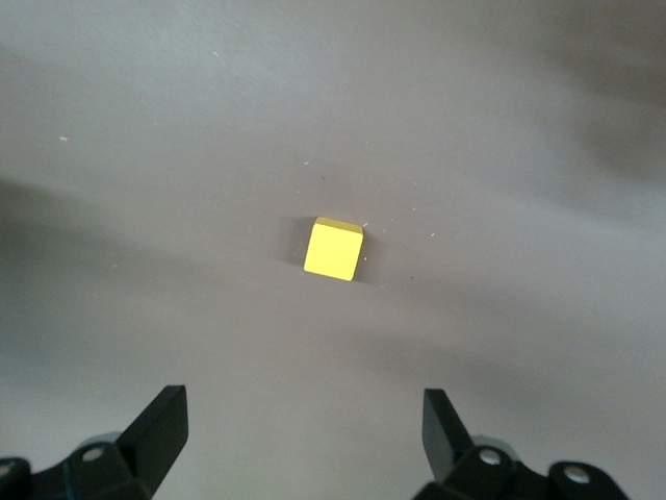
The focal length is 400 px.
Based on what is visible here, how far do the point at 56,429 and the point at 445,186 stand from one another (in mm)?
572

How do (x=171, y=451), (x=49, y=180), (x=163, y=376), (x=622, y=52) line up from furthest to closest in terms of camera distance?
1. (x=163, y=376)
2. (x=49, y=180)
3. (x=622, y=52)
4. (x=171, y=451)

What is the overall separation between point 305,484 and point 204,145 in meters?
0.436

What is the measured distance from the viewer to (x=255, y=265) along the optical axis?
1.486 feet

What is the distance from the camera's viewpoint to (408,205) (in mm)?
429

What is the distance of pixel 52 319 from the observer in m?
0.482

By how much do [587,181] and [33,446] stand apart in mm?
744

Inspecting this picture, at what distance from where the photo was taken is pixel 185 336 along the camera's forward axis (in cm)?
47.7

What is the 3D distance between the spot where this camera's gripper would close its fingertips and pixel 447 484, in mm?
80

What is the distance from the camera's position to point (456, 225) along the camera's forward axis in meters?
0.431

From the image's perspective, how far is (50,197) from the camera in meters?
0.447

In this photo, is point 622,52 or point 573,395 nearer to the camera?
point 622,52

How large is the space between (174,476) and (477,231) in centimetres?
49.2

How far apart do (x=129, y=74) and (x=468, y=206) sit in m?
0.380

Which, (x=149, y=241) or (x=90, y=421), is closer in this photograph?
(x=149, y=241)

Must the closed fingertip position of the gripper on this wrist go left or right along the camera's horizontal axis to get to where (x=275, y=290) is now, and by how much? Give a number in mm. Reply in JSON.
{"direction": "left", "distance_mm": 58}

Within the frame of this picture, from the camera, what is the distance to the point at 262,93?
41.1cm

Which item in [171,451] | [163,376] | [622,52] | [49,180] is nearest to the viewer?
[171,451]

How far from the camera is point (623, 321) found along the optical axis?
1.459 ft

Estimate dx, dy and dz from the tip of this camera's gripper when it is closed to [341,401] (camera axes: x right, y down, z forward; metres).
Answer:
(0.018, 0.122, 0.323)

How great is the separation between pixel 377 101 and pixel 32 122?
36.9 centimetres

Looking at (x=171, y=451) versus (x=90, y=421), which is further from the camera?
(x=90, y=421)

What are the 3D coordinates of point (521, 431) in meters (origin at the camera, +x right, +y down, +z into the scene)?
(0.225, 0.218, 0.483)

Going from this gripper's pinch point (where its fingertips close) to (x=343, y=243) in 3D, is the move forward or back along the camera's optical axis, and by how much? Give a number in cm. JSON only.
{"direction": "forward", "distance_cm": 22.9}

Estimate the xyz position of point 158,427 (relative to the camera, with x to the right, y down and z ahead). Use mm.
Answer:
(-56, 55, 125)

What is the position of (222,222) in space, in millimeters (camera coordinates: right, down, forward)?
(-125, -32, 443)

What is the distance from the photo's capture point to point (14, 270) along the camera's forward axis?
0.470m
